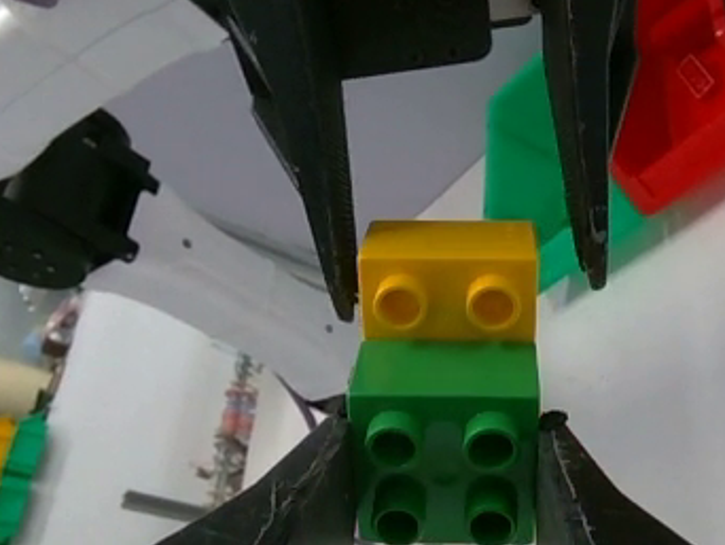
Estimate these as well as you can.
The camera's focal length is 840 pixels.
Tell me which of the spot at pixel 537,490 and the spot at pixel 130,240 is more distant from the lens.
=> spot at pixel 130,240
What is the depth value of the spot at pixel 92,336, in mm?
=> 2744
Camera-to-spot at pixel 64,278 range, in mm?
=> 487
How far from the camera would you say the spot at pixel 668,435 is, in mm?
=> 493
Give the depth of the spot at pixel 475,450 relative to the camera. Give it in mm.
=> 119
distance from camera to the spot at pixel 193,478, in mm?
=> 2525
